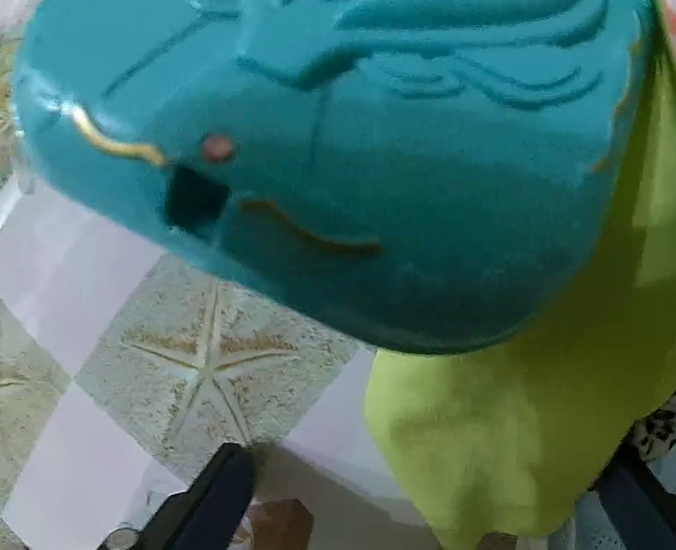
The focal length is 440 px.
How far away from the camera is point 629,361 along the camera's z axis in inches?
2.77

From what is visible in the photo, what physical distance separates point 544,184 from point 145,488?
0.431ft

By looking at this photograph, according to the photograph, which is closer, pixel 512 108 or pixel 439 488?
pixel 512 108

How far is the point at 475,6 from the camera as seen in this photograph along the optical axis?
0.04 metres

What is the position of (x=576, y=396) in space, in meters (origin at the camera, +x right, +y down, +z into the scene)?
(0.049, 0.025, 0.079)

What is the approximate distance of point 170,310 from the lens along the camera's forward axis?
12.0cm

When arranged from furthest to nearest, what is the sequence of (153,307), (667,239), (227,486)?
(153,307) > (227,486) > (667,239)

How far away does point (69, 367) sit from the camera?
4.54 inches

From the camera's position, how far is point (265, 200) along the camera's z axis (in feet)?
0.13

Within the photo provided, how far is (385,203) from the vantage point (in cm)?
4.0

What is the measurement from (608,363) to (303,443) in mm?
85

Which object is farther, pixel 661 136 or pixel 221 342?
pixel 221 342

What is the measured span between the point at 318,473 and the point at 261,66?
11.2 centimetres

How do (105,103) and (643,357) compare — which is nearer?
(105,103)

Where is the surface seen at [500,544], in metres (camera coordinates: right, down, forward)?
(0.052, 0.091, 0.121)

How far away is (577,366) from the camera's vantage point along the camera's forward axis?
7.7 cm

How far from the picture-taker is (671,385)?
0.07 m

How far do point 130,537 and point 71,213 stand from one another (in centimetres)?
9.3

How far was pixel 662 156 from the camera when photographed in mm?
56

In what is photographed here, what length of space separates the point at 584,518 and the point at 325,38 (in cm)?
16.6

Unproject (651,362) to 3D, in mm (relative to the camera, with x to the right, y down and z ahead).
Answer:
(60, 16, 68)

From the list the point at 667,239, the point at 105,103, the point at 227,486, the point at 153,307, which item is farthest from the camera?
the point at 153,307

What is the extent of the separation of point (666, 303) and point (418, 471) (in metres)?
0.07
